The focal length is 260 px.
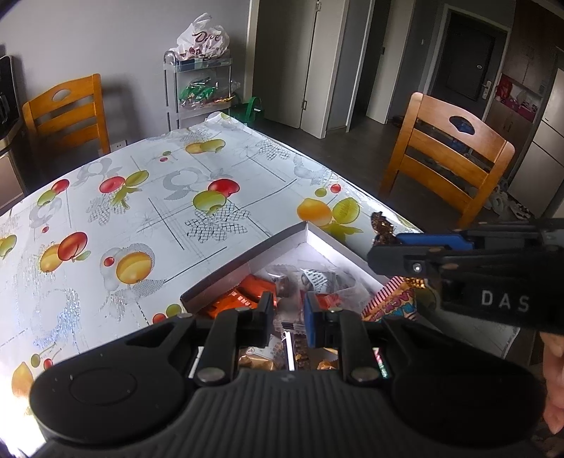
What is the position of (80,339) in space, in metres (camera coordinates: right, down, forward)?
(-0.246, 0.124, 0.223)

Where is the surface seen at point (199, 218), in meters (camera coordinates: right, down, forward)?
(-0.133, -0.026, 0.385)

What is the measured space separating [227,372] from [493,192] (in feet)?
9.614

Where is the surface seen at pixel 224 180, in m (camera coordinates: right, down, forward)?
(-0.111, -0.099, 0.456)

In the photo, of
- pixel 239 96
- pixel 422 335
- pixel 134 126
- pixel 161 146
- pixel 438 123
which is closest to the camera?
pixel 422 335

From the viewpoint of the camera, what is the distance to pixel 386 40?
233.1 cm

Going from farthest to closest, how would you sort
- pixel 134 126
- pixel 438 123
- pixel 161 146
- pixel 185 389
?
pixel 134 126 → pixel 438 123 → pixel 161 146 → pixel 185 389

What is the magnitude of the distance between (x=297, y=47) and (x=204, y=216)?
231.4 cm

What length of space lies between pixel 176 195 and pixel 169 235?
0.098 m

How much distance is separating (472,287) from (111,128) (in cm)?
156.1

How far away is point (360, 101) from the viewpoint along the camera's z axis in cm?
279.4

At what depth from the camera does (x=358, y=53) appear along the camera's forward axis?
1968 millimetres

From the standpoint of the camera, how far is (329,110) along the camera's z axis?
2.249 metres

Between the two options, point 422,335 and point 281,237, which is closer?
point 422,335

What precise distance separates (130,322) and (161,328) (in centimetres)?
23.0

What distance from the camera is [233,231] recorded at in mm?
371

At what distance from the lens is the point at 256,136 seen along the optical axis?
54.6cm

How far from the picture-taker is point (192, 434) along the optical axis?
38 mm

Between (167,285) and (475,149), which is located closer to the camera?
(167,285)

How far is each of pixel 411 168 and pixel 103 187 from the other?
98.1 centimetres

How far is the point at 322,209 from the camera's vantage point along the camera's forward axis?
0.419 metres

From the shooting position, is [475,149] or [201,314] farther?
[475,149]

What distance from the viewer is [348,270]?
327 millimetres
